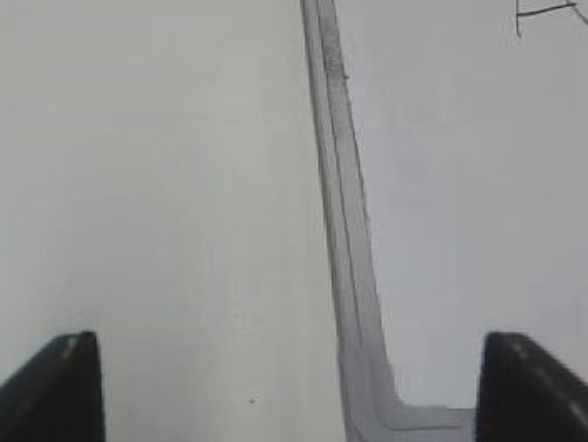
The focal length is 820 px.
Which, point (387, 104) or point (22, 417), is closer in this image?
point (22, 417)

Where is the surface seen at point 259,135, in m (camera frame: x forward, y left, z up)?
(0.462, 0.020, 0.048)

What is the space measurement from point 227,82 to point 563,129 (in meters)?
0.19

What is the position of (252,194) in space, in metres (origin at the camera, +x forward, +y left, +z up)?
(0.438, 0.022, 0.014)

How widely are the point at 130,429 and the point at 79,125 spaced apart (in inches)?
7.30

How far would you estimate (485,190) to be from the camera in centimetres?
43.4

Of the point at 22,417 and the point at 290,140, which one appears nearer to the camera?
the point at 22,417

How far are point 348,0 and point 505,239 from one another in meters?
0.20

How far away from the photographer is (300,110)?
473 mm

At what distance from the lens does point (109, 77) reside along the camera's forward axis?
0.49 metres

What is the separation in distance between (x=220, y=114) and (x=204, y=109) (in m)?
0.01

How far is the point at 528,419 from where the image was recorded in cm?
9.9

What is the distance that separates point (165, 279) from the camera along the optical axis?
40.7 centimetres

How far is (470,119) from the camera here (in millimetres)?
462

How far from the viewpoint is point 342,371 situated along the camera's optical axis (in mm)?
378

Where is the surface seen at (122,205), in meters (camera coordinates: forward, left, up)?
(0.433, 0.091, 0.008)

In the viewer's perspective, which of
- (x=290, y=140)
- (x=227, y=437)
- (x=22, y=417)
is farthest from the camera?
(x=290, y=140)

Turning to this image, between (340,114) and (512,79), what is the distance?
103 millimetres

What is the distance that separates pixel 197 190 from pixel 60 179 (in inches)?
2.98

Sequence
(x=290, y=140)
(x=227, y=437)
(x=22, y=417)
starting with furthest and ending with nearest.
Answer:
(x=290, y=140)
(x=227, y=437)
(x=22, y=417)

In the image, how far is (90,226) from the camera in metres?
0.42

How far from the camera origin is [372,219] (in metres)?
0.42

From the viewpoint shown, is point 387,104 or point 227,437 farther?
point 387,104
